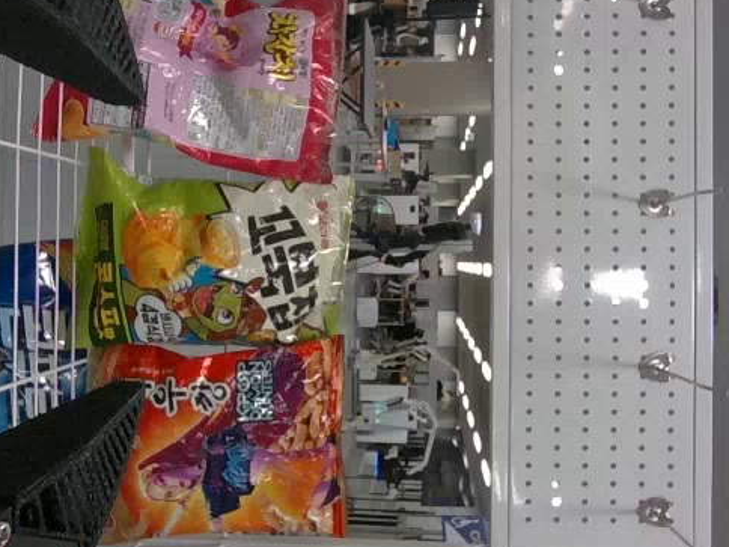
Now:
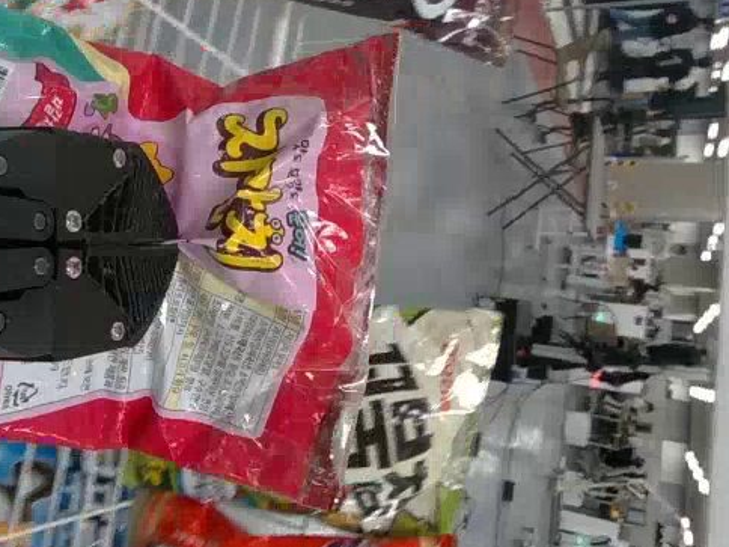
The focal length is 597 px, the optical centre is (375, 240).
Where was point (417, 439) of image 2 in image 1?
[309, 270]
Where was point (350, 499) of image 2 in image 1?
[268, 319]
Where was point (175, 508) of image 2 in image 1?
[128, 354]
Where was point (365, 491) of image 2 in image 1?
[277, 312]
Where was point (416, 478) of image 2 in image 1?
[310, 298]
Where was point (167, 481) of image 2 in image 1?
[121, 333]
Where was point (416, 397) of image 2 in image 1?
[305, 241]
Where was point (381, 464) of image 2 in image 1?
[287, 291]
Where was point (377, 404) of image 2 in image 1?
[279, 249]
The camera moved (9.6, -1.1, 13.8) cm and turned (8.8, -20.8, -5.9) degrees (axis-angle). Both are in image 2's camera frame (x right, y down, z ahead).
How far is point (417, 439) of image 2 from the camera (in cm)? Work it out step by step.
In image 1: (309, 270)
Lens distortion: small
Without the rotation = (309, 270) rotated by (-8.8, 20.8, 5.9) degrees = (522, 371)
Disparity in x = 522 - 417 = 105 px
Pixels from centre = 522 - 375 = 147 px
Depth = (focal length · move right - pixels from centre · move ahead) / disparity = (597 · 9.6 - 147 · 13.8) / 105 = (5731.2 - 2028.6) / 105 = 3702.6 / 105 = 35.3 cm
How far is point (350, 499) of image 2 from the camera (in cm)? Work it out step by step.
In image 1: (268, 319)
Lens distortion: small
Without the rotation = (268, 319) rotated by (-8.8, 20.8, 5.9) degrees = (474, 415)
Disparity in x = 474 - 350 = 124 px
Pixels from centre = 474 - 375 = 99 px
Depth = (focal length · move right - pixels from centre · move ahead) / disparity = (597 · 9.6 - 99 · 13.8) / 124 = (5731.2 - 1366.2) / 124 = 4365 / 124 = 35.2 cm
